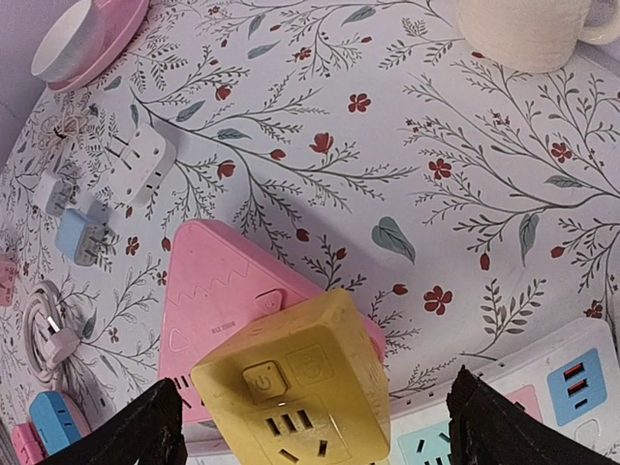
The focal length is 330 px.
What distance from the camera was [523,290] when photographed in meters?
0.167

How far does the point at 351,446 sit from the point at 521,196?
0.172m

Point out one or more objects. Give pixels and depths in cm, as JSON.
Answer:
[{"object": "white adapter", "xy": [137, 160], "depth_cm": 24.7}, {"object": "yellow cube plug", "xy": [295, 392], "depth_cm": 10.3}, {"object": "cream mug", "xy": [528, 29], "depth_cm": 15.0}, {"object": "pink triangular socket", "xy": [218, 295], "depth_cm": 17.3}, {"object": "pale blue adapter", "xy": [82, 237], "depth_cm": 23.9}, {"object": "white power strip", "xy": [572, 383], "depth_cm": 12.2}]

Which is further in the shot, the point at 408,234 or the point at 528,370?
the point at 408,234

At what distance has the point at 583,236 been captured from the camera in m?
0.160

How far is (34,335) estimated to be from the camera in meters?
0.272

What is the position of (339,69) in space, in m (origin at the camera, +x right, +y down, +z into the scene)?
(0.021, -0.122, 0.230)

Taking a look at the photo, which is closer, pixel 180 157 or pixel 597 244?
pixel 597 244

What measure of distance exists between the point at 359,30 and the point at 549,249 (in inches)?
8.48

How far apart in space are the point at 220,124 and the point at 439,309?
0.209m

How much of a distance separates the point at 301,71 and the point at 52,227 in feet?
1.026

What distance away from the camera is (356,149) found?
213 mm

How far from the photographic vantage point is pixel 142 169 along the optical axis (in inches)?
9.56

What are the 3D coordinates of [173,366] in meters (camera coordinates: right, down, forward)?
(-0.083, 0.082, 0.177)

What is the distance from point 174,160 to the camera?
254 mm

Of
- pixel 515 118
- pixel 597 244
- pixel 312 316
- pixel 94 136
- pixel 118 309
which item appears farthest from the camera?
pixel 94 136

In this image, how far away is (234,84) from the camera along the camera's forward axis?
25.4 cm

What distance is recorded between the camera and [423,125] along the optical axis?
204 millimetres
